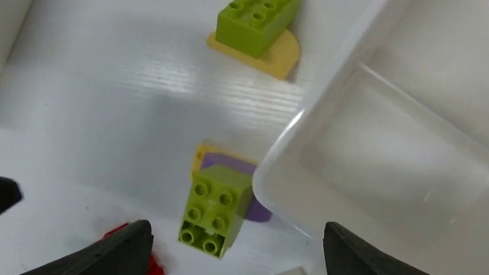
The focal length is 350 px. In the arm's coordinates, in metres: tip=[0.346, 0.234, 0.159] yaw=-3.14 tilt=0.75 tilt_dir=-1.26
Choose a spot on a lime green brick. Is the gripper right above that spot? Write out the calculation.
Lime green brick: at (254, 20)
Spot straight below the gripper: (262, 206)
Gap right in the image ≈ -0.013 m
Gap up in the image ≈ 0.106 m
Image right, in the arm's axes = (cos(yaw), sin(yaw)) = (cos(-3.14), sin(-3.14)) = (-1.000, -0.002)
Image up, in the arm's axes = (-sin(yaw), cos(yaw)) = (0.002, -1.000)
Move = gap right * image right + gap up * image up = -0.013 * (-1.000, -0.002) + 0.106 * (0.002, -1.000) = (0.013, -0.106) m
Goal = tip + move = (0.346, 0.234) + (0.013, -0.106) = (0.359, 0.128) m
Distance to move = sqrt(0.013^2 + (-0.106)^2) = 0.107 m
Lined up (within 0.02 m)? 0.107 >= 0.02, so no
